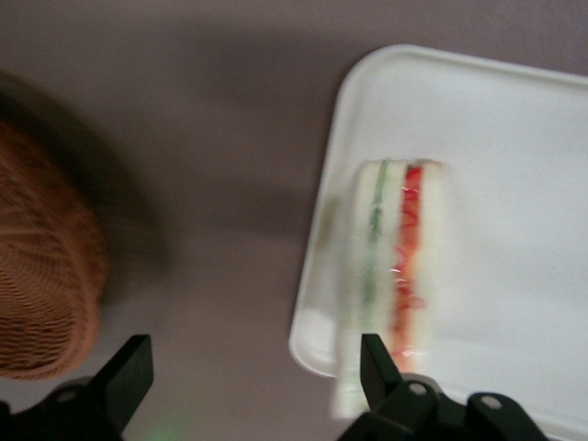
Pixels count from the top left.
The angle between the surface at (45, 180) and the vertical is 15 deg.
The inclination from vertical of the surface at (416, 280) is 43 deg.
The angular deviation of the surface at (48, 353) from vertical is 35 deg.
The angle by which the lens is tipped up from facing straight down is 30 deg.
